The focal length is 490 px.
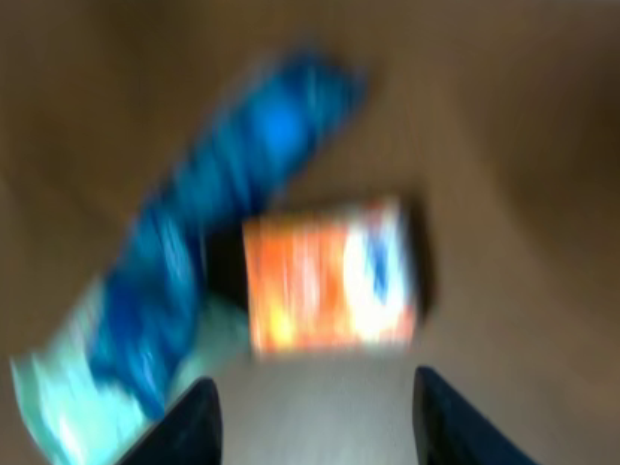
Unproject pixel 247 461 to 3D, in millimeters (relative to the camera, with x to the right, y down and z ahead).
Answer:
(-32, 117, 245)

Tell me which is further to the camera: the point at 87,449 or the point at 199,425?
the point at 87,449

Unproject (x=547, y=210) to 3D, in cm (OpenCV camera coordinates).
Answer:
(10.2, -1.0, 21.0)

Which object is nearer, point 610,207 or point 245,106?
point 610,207

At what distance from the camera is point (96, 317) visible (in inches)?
9.09

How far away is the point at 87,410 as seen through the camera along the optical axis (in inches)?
9.34

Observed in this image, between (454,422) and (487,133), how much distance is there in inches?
6.94

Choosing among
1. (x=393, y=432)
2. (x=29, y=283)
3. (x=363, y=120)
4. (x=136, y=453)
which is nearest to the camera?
(x=136, y=453)

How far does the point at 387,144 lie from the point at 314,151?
38 mm

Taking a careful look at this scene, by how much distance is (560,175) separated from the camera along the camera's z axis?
0.209m

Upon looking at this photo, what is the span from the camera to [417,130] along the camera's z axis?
0.233 m

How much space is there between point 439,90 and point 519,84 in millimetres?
35

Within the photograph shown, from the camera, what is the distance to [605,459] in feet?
0.632

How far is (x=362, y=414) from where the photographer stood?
22.8 centimetres

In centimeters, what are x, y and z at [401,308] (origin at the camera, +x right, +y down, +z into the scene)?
(3.7, 3.1, 19.7)

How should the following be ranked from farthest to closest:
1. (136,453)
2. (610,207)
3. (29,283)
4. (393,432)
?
(29,283), (393,432), (610,207), (136,453)

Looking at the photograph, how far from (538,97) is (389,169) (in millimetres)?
72

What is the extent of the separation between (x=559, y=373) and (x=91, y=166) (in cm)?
27.8

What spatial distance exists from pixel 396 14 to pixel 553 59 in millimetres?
77

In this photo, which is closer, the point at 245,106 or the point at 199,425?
the point at 199,425

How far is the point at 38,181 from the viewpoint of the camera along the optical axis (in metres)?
0.315

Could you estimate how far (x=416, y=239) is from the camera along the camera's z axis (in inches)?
8.98

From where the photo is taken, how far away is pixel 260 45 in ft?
0.878
